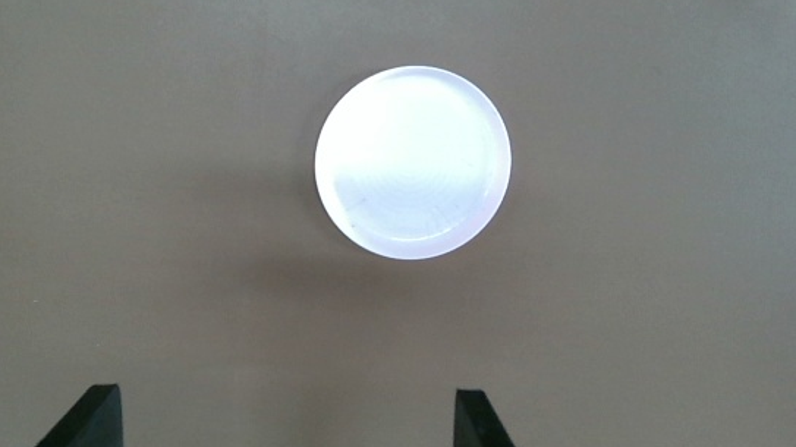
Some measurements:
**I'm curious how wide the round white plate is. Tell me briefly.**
Just about 18.5 cm.

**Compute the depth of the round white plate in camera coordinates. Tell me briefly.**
About 54.3 cm from the camera.

